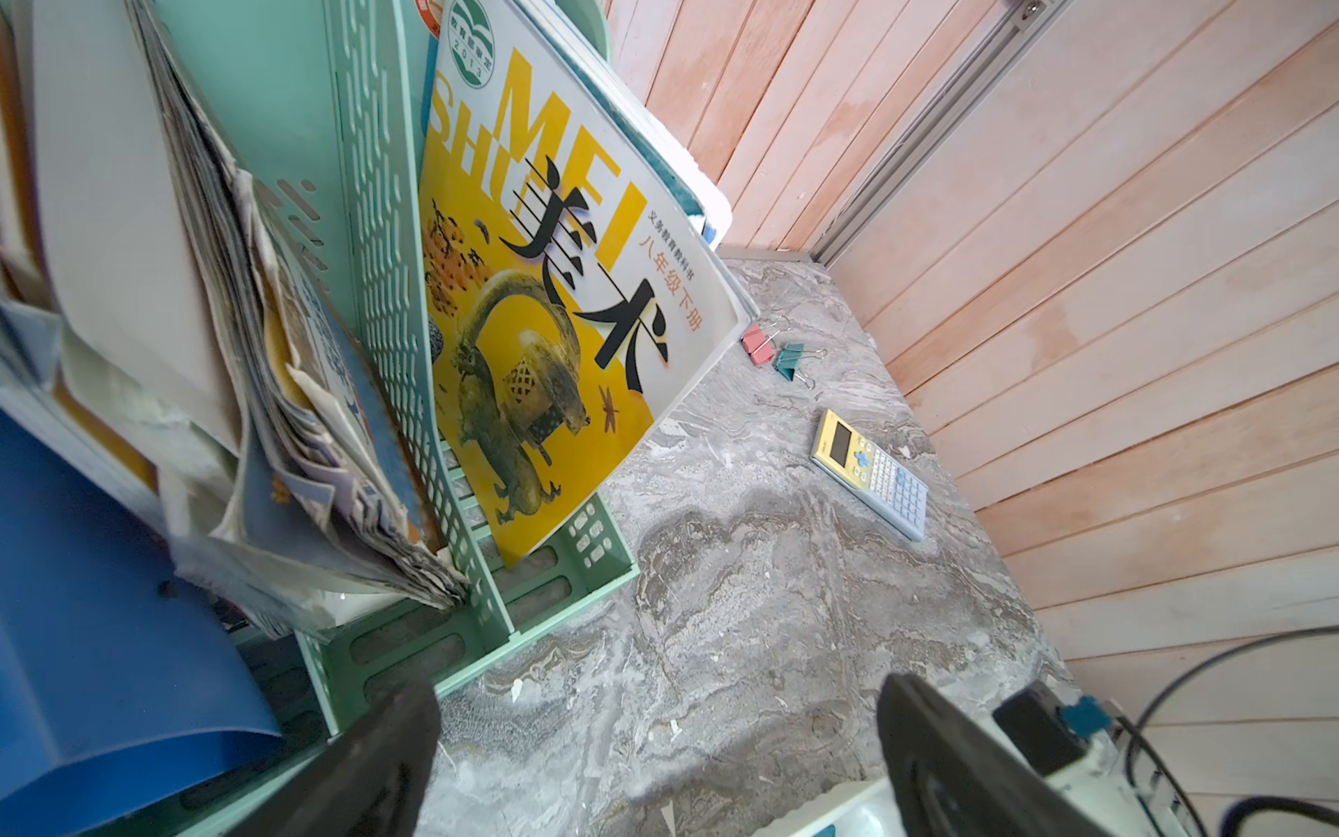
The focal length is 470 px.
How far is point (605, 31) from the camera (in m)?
0.19
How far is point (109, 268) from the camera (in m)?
0.09
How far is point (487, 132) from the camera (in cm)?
21.2
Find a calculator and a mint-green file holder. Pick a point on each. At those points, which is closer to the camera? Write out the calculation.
Calculator: at (867, 469), depth ≈ 54.6 cm
Mint-green file holder: at (304, 82), depth ≈ 21.9 cm
Comparison: 21.9 < 54.6
Closer to the camera: mint-green file holder
